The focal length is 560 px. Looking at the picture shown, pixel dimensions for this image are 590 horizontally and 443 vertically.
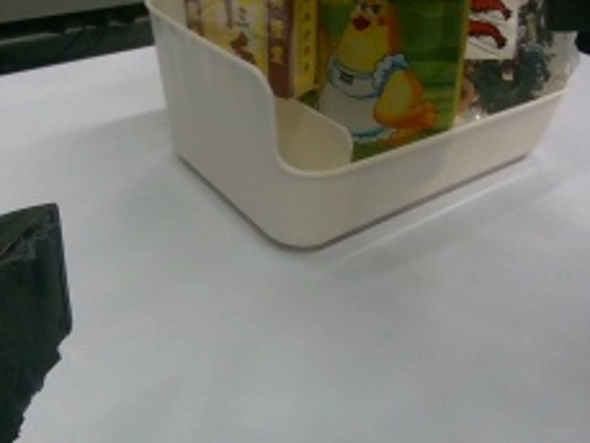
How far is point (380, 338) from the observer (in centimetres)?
23.5

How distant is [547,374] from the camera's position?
22.7cm

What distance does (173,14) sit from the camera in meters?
0.30

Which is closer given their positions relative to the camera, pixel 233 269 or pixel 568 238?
pixel 233 269

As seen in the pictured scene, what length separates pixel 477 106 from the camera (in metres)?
0.34

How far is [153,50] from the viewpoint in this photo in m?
0.47

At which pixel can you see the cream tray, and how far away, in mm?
[251, 112], 236 mm

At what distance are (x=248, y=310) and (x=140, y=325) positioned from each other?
0.04 metres

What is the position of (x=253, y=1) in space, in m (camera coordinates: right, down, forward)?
(-0.018, -0.098, 0.247)

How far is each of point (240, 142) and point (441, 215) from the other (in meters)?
0.12

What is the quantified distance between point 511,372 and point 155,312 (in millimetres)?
147

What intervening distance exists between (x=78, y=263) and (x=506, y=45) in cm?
26.2

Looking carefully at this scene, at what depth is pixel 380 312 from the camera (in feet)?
0.81

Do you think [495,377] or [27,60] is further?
[27,60]

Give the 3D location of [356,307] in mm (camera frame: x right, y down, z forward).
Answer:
(27, 38, 249)

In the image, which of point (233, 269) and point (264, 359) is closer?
point (264, 359)

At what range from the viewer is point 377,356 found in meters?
0.23

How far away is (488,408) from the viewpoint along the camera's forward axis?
212 millimetres
